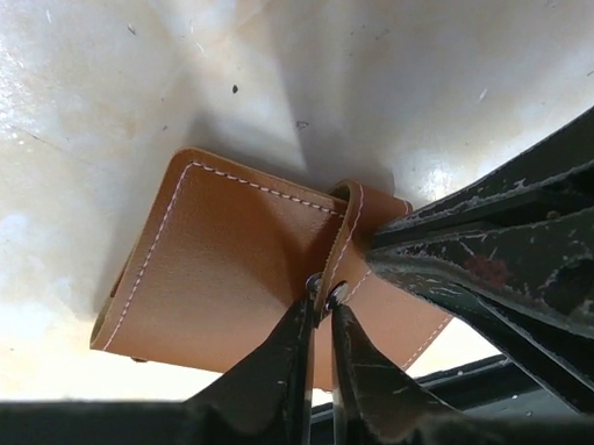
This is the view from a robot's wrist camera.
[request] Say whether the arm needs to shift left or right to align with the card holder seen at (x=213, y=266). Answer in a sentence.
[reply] For alignment with the card holder seen at (x=213, y=266), the direction of travel is left.
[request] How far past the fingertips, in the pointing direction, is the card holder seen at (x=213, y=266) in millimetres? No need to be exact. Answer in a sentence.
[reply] Moving straight along its axis, the tool tip reaches the level of the card holder seen at (x=213, y=266) after 7 millimeters.
